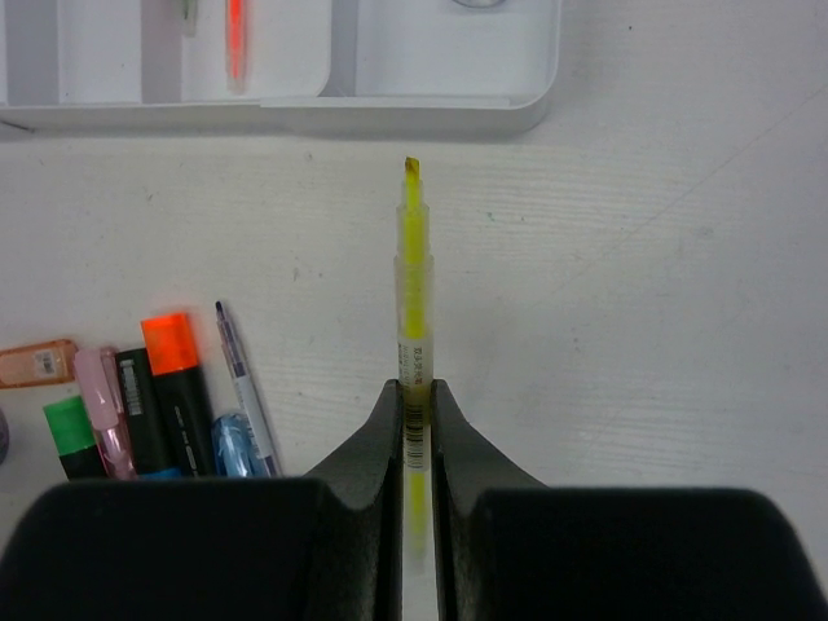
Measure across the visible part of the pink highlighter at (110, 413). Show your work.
Physical size ≈ 2.0 cm
Edge pixels: (89, 417), (122, 411)
Size in the image = sqrt((122 - 89)^2 + (417 - 411)^2) = 34 px
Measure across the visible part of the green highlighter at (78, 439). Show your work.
Physical size ≈ 2.3 cm
Edge pixels: (56, 447), (92, 435)
Size in the image = sqrt((92 - 56)^2 + (447 - 435)^2) = 38 px
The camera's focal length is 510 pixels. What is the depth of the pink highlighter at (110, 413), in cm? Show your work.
Depth = focal length * physical size / size in the image = 510 * 2.0 / 34 = 30.0 cm
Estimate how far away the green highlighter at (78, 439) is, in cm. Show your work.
Depth = focal length * physical size / size in the image = 510 * 2.3 / 38 = 30.9 cm
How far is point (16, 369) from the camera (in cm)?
30.8
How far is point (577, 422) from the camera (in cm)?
26.6
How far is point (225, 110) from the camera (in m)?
0.253
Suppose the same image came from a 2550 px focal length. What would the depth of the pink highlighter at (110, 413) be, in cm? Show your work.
Depth = focal length * physical size / size in the image = 2550 * 2.0 / 34 = 150.0 cm
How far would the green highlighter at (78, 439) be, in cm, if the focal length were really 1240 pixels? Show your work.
Depth = focal length * physical size / size in the image = 1240 * 2.3 / 38 = 75.1 cm
